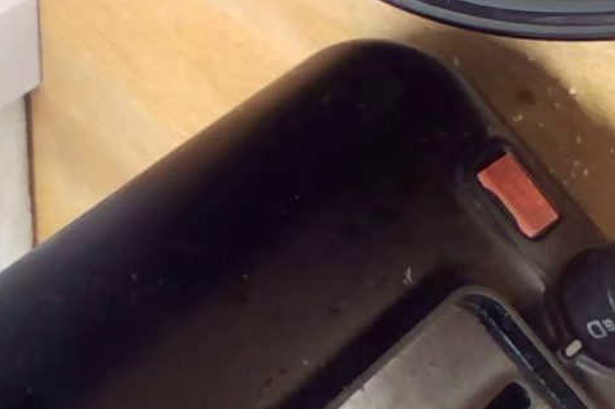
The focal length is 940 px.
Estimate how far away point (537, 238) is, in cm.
22.3
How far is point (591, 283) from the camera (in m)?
0.212
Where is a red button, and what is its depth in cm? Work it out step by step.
Pixel: (508, 179)
Endpoints: (492, 163), (546, 228)
Apparent span = sqrt((546 - 492)**2 + (228 - 163)**2) = 85 px
Actual span ~ 2.0 cm
Distance = focal length * actual span / apparent span = 940 * 2.0 / 85 = 22.1 cm
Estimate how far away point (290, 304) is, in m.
0.204
